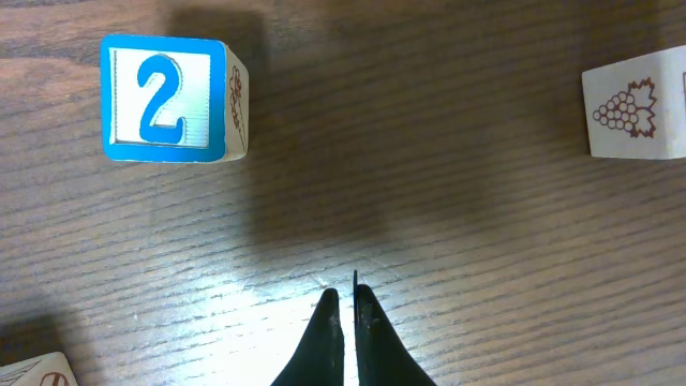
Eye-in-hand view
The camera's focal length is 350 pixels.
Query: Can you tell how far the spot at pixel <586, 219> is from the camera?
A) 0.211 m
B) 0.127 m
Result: B
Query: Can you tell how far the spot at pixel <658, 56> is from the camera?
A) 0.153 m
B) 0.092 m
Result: B
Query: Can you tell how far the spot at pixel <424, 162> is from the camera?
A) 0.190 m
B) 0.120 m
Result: B
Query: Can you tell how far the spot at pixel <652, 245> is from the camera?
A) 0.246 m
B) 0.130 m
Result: B
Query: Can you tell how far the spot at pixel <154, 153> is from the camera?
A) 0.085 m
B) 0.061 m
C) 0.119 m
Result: A
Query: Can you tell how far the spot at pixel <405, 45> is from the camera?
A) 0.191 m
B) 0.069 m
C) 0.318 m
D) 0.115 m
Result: D
